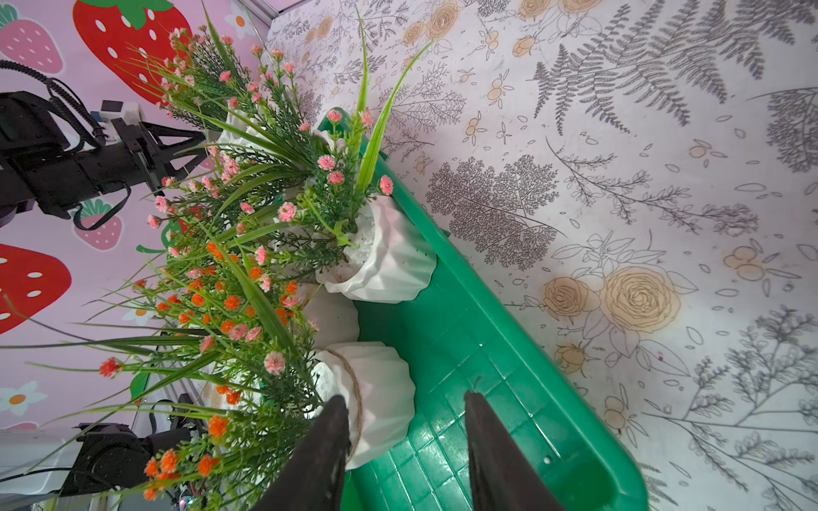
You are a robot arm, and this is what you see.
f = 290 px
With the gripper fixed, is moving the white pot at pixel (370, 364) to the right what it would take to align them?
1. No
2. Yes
2
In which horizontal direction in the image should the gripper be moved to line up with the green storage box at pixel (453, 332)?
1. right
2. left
1
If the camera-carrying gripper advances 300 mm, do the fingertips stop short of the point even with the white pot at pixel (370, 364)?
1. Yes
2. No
2
